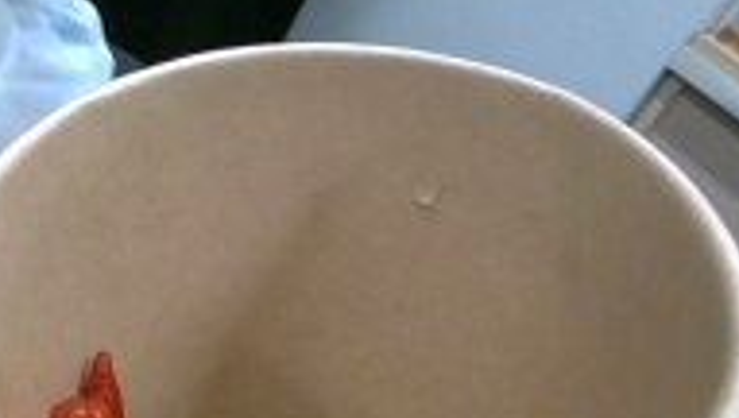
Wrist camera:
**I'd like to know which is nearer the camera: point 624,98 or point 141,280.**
point 141,280

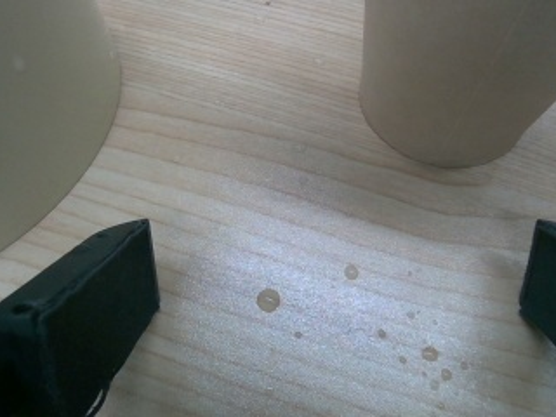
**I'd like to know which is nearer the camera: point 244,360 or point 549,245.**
point 549,245

